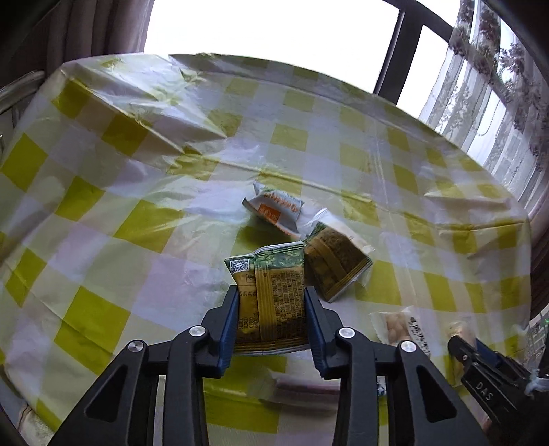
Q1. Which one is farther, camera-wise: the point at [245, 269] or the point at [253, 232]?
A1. The point at [253, 232]

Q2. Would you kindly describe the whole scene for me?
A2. The view looks across a table spread with a pale cloth in a yellow check pattern, with a bright window and curtains beyond it. Several small wrapped packets lie near the middle and right of the table, with a gold-and-green one by the tips of the black gripper. Part of another dark mechanical device shows at the right edge.

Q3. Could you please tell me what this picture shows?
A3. A black gripper is reaching over a table with a yellow-and-white checked covering, where several small packets are lying.

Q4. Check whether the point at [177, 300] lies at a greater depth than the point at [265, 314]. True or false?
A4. True

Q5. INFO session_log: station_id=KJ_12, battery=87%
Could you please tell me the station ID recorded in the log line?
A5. The station ID is KJ_12.

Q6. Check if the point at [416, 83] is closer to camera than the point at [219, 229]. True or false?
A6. False

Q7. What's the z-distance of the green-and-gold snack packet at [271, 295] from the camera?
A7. ~0.108 meters

